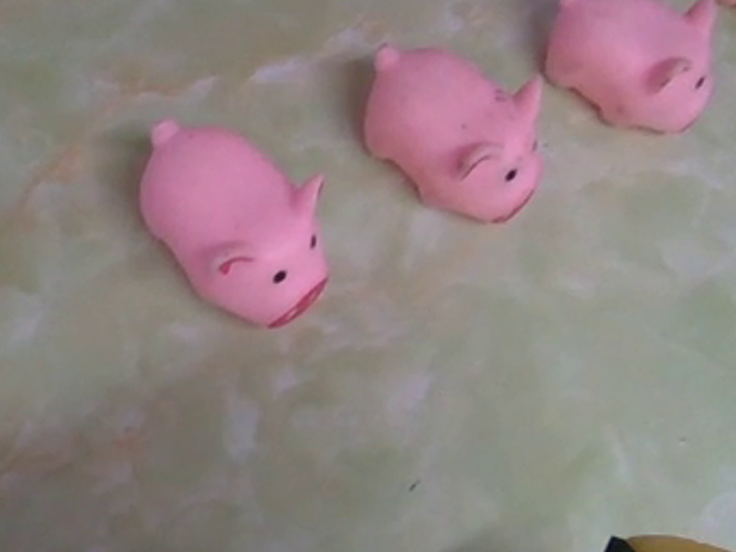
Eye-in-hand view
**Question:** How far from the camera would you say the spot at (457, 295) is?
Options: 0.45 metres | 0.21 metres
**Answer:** 0.21 metres

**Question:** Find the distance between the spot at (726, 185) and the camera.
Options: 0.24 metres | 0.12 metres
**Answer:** 0.24 metres

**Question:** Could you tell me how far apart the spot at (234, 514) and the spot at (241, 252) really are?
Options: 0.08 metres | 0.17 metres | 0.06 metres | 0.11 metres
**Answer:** 0.06 metres

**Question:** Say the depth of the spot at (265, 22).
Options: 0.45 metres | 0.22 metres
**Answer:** 0.22 metres

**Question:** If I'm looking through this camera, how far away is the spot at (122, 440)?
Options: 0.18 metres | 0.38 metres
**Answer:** 0.18 metres

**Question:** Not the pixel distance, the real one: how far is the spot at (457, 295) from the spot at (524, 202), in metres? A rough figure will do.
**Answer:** 0.03 metres.

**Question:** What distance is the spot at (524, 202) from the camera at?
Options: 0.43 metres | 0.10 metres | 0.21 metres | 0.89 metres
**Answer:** 0.21 metres

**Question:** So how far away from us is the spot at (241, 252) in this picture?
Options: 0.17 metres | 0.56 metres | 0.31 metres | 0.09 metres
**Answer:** 0.17 metres

